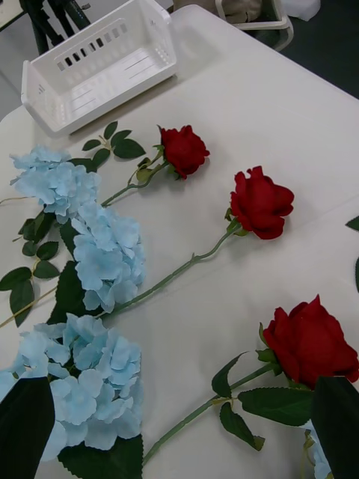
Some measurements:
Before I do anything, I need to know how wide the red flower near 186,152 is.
Approximately 6 cm.

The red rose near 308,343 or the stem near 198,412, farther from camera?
The stem.

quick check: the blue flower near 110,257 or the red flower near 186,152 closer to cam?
The blue flower.

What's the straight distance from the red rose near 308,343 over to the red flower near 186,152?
Approximately 32 cm.

